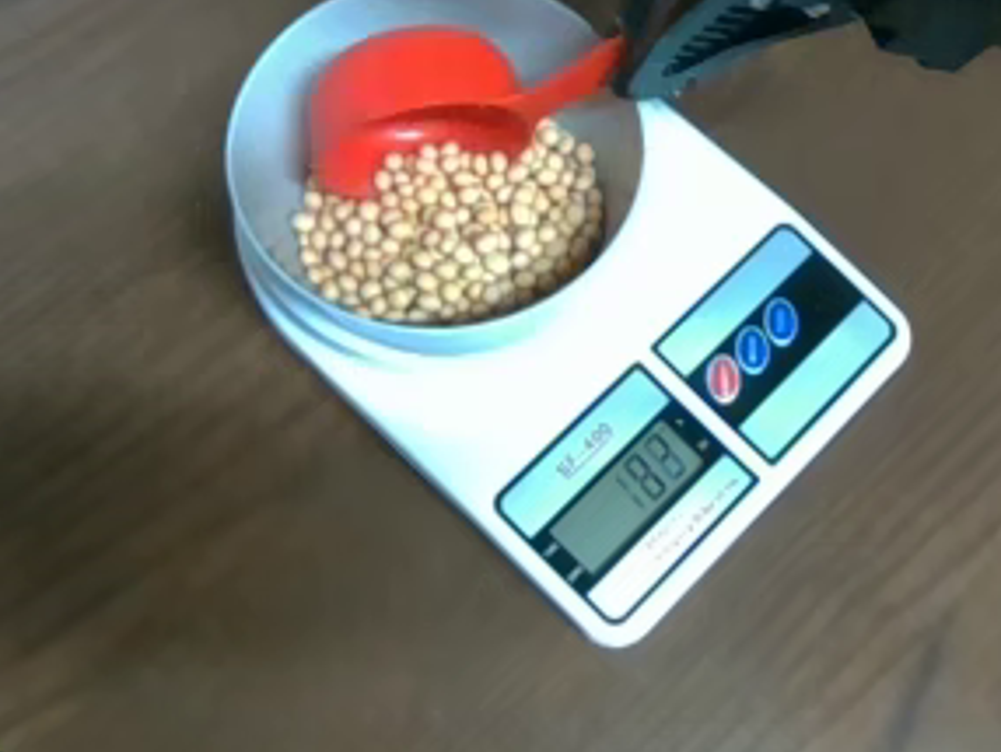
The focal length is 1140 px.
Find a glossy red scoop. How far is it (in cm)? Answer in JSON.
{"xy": [418, 89], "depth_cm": 32.8}
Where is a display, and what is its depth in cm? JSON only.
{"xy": [656, 463], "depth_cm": 36.4}
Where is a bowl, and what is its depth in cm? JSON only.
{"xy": [463, 1], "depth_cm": 36.7}
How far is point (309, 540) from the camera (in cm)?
36.9
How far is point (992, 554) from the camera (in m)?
0.38
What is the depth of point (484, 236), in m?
0.35
